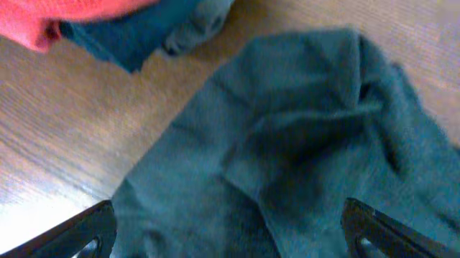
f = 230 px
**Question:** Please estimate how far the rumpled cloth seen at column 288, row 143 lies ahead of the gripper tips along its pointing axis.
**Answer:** 3.0 inches.

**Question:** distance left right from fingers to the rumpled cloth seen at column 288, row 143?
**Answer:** 1.7 inches to the right.

